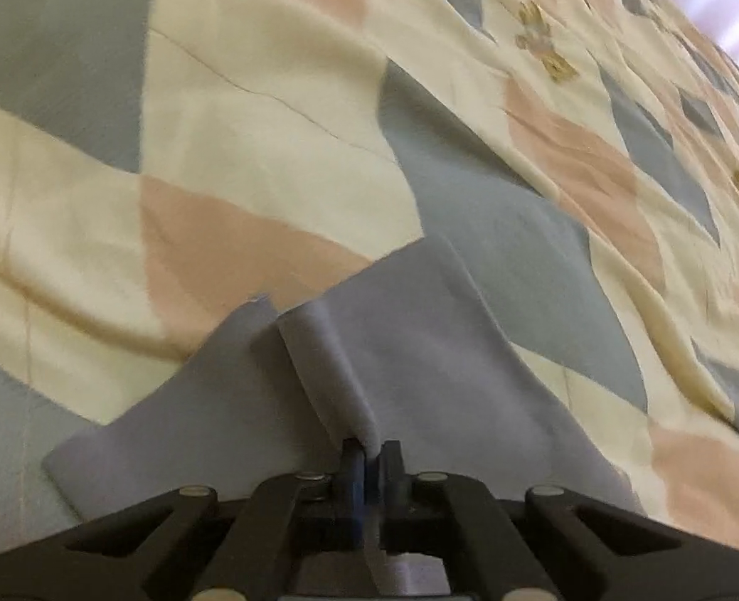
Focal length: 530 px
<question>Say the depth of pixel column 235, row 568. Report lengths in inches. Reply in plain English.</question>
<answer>About 2.6 inches from the camera.</answer>
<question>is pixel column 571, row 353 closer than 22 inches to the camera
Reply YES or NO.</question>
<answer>YES.</answer>
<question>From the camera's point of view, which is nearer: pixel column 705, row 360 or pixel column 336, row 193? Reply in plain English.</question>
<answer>The closer one is pixel column 336, row 193.</answer>
